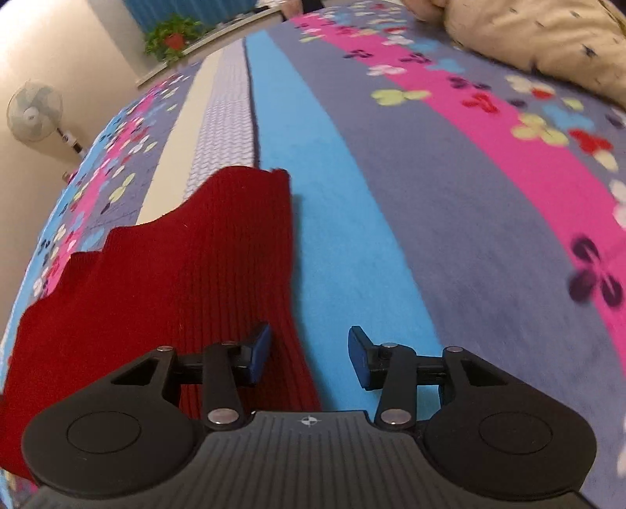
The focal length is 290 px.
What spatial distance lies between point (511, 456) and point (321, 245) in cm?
21.1

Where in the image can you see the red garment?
(176,282)

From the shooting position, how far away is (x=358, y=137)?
0.312 metres

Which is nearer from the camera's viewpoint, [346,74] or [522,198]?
[522,198]

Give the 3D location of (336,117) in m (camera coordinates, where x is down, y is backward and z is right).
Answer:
(-0.191, -0.354, 0.035)

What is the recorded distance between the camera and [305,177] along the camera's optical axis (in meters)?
0.297

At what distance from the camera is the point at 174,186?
1.305ft

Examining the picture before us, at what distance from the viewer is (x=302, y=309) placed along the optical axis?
0.696 feet

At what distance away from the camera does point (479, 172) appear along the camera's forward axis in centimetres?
23.0

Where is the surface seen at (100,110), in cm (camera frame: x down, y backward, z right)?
(-106.2, -145.4, -147.0)

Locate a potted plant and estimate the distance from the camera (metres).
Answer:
(171, 37), 1.394 metres

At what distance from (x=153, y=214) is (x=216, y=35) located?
1746 mm

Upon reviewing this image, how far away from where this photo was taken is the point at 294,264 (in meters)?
0.238

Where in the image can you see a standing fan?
(34, 111)

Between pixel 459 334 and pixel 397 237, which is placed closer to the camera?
pixel 459 334

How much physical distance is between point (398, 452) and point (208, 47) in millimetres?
2067

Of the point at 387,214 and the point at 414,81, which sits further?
the point at 414,81

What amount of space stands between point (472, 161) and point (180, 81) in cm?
114.6

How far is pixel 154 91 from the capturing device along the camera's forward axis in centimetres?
105.2

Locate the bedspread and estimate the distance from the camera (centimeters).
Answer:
[449,219], 21.3 centimeters

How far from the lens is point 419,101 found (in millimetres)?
328
